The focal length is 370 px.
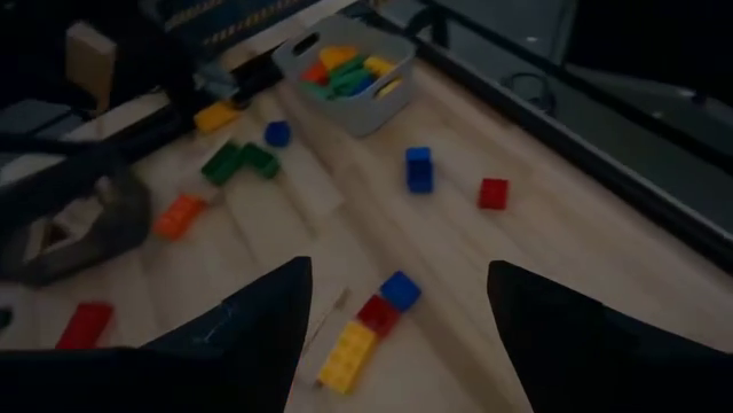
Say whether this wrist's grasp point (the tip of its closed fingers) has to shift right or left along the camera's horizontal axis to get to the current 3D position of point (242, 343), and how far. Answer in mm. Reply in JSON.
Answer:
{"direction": "left", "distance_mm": 31}

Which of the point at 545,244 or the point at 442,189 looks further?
the point at 442,189

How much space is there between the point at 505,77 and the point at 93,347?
1864 millimetres

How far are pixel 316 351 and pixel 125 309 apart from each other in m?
0.270

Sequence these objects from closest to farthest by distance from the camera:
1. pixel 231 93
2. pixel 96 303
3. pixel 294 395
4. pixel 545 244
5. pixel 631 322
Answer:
1. pixel 631 322
2. pixel 294 395
3. pixel 545 244
4. pixel 96 303
5. pixel 231 93

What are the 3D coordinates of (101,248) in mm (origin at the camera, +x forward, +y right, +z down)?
(497, -362, 54)

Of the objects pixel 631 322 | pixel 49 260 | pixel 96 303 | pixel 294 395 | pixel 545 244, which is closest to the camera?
pixel 631 322

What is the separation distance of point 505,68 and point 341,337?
181.9cm

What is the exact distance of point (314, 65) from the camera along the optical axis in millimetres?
628

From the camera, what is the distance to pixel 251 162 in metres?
0.542

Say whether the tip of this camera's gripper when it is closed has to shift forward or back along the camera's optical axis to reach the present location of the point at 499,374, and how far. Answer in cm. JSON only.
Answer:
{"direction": "forward", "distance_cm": 23.9}

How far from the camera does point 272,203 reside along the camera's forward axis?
0.515 meters

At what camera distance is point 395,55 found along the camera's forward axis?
566mm

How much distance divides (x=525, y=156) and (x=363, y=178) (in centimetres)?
21.3

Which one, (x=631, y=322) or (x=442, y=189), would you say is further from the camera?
(x=442, y=189)

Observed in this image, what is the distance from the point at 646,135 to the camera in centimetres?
146.8

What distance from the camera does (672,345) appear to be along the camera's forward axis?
0.060 m

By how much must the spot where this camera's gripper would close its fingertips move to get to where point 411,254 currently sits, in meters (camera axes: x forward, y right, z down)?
(0.324, 0.039, 0.035)

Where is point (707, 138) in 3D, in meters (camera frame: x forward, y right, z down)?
(1.407, 1.292, -0.268)

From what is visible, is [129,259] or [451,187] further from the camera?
[129,259]

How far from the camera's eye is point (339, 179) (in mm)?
516

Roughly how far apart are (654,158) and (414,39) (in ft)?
4.183

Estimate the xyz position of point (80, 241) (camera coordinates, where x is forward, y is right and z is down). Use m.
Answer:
(0.479, -0.376, 0.043)

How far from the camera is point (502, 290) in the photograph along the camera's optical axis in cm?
9.8

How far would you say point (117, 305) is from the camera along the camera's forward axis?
1.539 feet

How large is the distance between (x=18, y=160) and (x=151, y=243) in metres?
0.344

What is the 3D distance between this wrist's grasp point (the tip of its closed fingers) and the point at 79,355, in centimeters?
8.4
